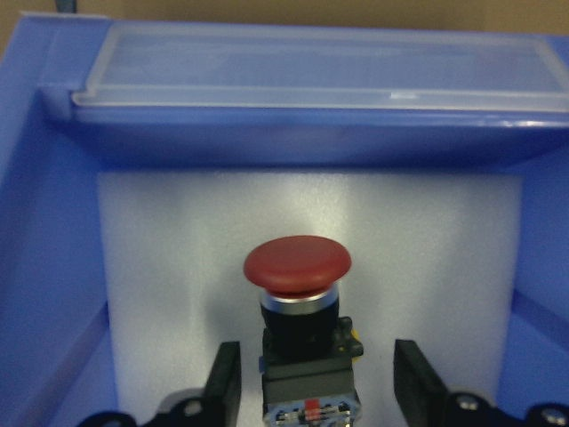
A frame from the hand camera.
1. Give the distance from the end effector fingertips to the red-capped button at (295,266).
4.3 cm
